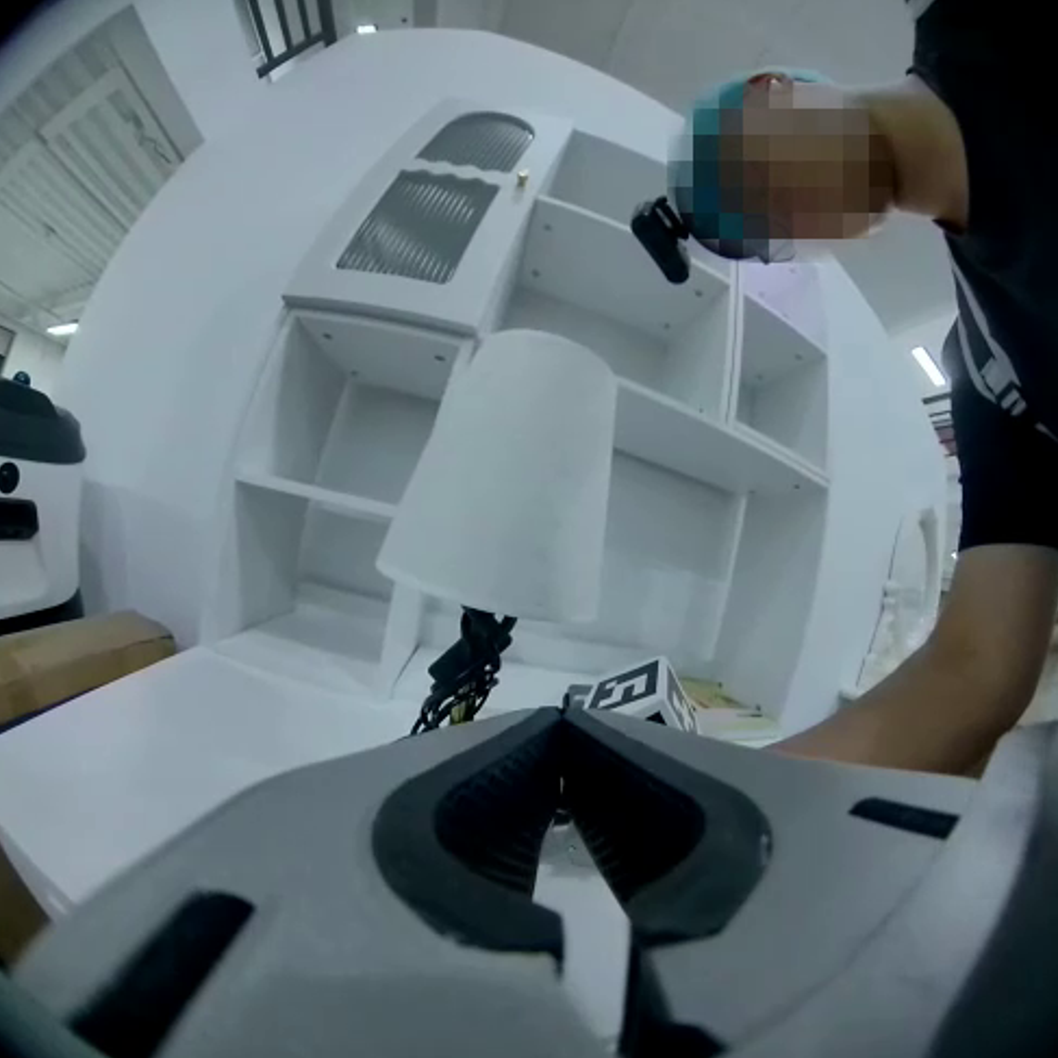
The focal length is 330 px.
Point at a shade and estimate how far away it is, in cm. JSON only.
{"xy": [500, 515], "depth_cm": 17.0}
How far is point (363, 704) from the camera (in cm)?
35.8
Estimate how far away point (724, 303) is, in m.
0.490
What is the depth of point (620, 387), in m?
0.435
